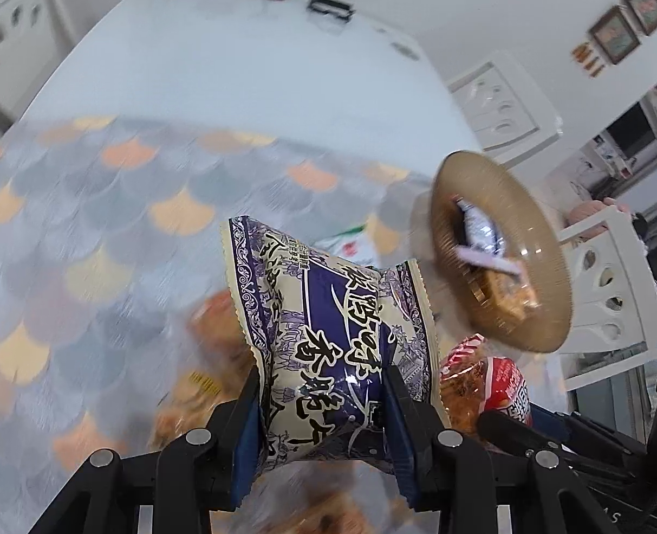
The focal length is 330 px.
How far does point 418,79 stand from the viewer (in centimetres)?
62.6

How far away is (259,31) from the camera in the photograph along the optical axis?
473mm

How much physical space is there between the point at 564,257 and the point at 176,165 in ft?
1.63

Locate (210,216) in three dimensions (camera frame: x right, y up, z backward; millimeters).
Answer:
(-99, 44, -266)

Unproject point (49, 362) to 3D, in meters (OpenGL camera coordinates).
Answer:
(-0.193, -0.062, -0.162)

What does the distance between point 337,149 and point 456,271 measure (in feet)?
0.67

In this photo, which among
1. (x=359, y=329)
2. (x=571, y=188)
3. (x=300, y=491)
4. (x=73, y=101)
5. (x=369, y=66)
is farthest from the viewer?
(x=571, y=188)

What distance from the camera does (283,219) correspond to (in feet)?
0.97

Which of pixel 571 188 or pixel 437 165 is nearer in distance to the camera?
pixel 437 165

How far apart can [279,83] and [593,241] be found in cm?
69.5

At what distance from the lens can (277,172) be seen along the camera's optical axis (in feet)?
1.04

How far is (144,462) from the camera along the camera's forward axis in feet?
0.21

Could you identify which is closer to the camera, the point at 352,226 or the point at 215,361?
the point at 215,361

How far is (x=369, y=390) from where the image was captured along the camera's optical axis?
10.2cm

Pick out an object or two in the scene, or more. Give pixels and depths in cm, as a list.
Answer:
- small biscuit pack [314, 533]: 16.8 cm
- scale-pattern cloth [56, 251]: 19.5 cm

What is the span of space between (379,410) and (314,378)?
0.03m

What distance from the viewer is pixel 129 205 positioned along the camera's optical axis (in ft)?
0.78

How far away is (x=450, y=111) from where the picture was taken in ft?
2.01
